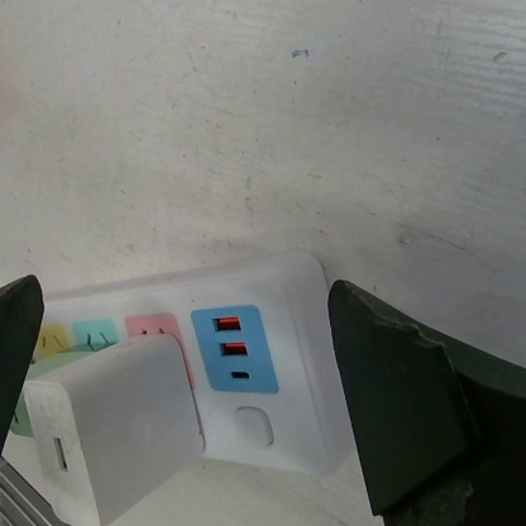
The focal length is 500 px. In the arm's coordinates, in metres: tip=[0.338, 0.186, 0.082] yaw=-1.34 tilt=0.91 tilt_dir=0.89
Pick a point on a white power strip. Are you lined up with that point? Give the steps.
White power strip: pixel (248, 321)
Where the gripper would land if it went straight down: (254, 264)
Offset right in the image ~ 0.000 m
Offset up in the image ~ -0.022 m
Image right, in the arm's axes = (cos(yaw), sin(yaw)) = (cos(-1.34), sin(-1.34)) = (0.229, -0.973)
Image up, in the arm's axes = (-sin(yaw), cos(yaw)) = (0.973, 0.229)
Move = offset right * image right + offset up * image up = 0.000 * (0.229, -0.973) + (-0.022) * (0.973, 0.229) = (-0.021, -0.005) m
Goal = tip + move = (0.338, 0.186) + (-0.021, -0.005) = (0.317, 0.181) m
Length of the move = sqrt((-0.021)**2 + (-0.005)**2) = 0.022 m
Lined up (within 0.02 m)? 0.022 >= 0.02, so no
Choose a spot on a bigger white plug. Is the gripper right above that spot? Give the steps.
Bigger white plug: pixel (113, 414)
Where the gripper would land if it went straight down: (254, 264)
Offset right in the image ~ -0.030 m
Offset up in the image ~ -0.052 m
Image right, in the arm's axes = (cos(yaw), sin(yaw)) = (cos(-1.34), sin(-1.34)) = (0.229, -0.973)
Image up, in the arm's axes = (-sin(yaw), cos(yaw)) = (0.973, 0.229)
Move = offset right * image right + offset up * image up = -0.030 * (0.229, -0.973) + (-0.052) * (0.973, 0.229) = (-0.057, 0.017) m
Goal = tip + move = (0.338, 0.186) + (-0.057, 0.017) = (0.281, 0.203) m
Length of the move = sqrt((-0.057)**2 + 0.017**2) = 0.059 m
Lined up (within 0.02 m)? 0.059 >= 0.02, so no
